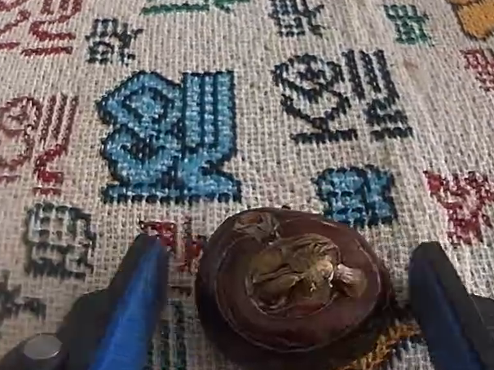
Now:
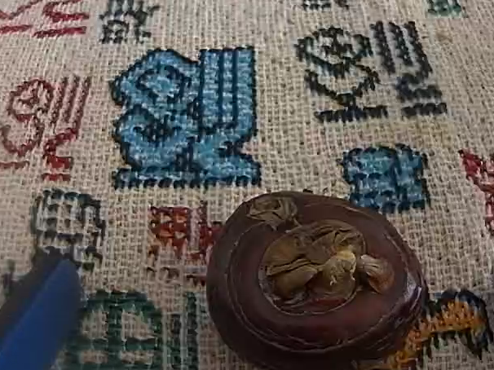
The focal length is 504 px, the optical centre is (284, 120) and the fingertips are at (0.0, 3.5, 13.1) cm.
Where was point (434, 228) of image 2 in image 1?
[401, 241]
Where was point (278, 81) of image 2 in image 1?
[256, 105]
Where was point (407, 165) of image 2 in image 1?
[375, 184]
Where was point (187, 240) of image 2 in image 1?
[174, 252]
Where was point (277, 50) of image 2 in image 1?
[255, 75]
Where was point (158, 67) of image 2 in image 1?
[143, 88]
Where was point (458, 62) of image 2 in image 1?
[424, 88]
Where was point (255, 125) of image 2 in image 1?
[235, 145]
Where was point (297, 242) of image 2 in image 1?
[279, 253]
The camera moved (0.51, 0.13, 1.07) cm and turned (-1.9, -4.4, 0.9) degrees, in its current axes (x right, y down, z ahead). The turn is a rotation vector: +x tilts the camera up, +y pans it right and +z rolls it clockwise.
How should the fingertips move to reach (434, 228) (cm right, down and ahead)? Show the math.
Match in image 1: (401, 241)
Lens distortion: small
Without the rotation = (401, 241) rotated by (1.9, 4.4, -0.9) degrees = (443, 224)
Shift in x = 443 - 434 = 9 px, too small to triangulate
Depth ≈ 11.9 cm
Right of the camera ≈ 3.7 cm
Down from the camera ≈ 2.7 cm
From the fingertips = (right, down, depth) - fingertips = (3.7, 2.7, 11.9) - (0.0, 3.5, 13.1) = (3.7, -0.8, -1.2) cm
Between the fingers? maybe
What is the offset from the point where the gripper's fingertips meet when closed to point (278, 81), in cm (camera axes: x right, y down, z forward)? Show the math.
Match in image 1: (256, 105)
Lens distortion: small
Without the rotation = (256, 105) rotated by (1.9, 4.4, -0.9) degrees = (294, 88)
Shift in x = 294 - 278 = 16 px
Pixels from centre = 294 - 284 = 10 px
Depth = (focal length × move right - pixels from centre × move ahead) / shift = (504 × 0.51 - 10 × 1.07) / 16 = (257.04 - 10.7) / 16 = 246.34 / 16 = 15.4 cm
Right of the camera = (x - centre x) × depth / focal length = (278 - 284) × 15.4 / 504 = -0.2 cm
Down from the camera = (y - centre y) × depth / focal length = (81 - 120) × 15.4 / 504 = -1.2 cm
From the fingertips = (right, down, depth) - fingertips = (-0.2, -1.2, 15.4) - (0.0, 3.5, 13.1) = (-0.2, -4.7, 2.3) cm
Between the fingers? no
